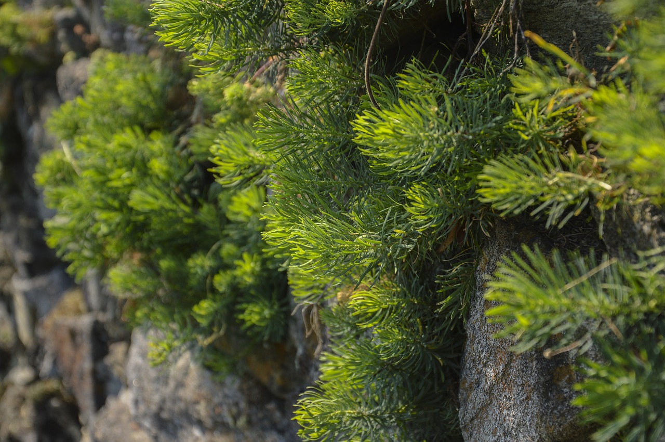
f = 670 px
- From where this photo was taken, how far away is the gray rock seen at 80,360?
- Its depth is about 0.811 meters.
